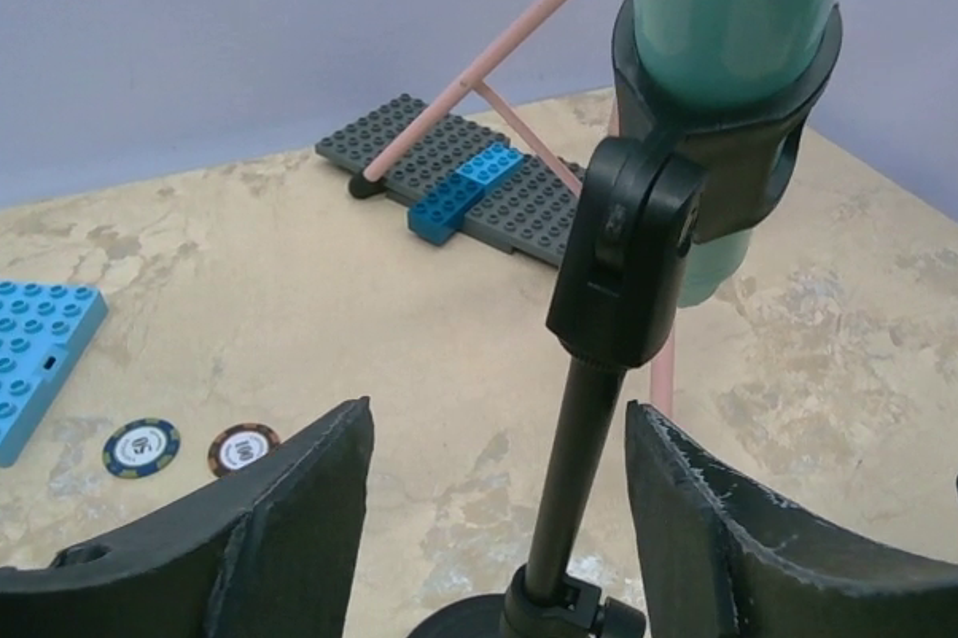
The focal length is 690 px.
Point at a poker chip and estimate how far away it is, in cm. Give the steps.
Location: (142, 447)
Opposite edges: (104, 448), (179, 448)
Size in pixels = 179 - 104 = 75 px
Real size ≈ 4.1 cm
Distance from the camera = focal length * real size / size in pixels = 690 * 4.1 / 75 = 37.7 cm
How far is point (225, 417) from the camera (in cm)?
41.5
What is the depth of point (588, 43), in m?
0.77
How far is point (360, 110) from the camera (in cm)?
67.7
